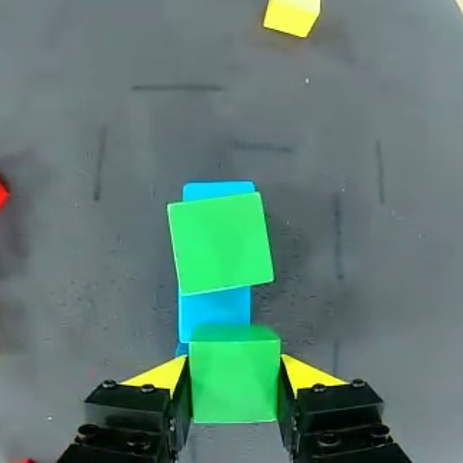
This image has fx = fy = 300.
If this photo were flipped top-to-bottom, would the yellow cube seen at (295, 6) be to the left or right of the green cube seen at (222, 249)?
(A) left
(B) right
B
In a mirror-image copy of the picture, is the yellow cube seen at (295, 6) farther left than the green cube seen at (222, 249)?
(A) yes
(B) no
A
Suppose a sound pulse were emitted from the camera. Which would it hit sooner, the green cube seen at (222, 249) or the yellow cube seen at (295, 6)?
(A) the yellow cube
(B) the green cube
B
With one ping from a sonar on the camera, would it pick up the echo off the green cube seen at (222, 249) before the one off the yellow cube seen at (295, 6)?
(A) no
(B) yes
B
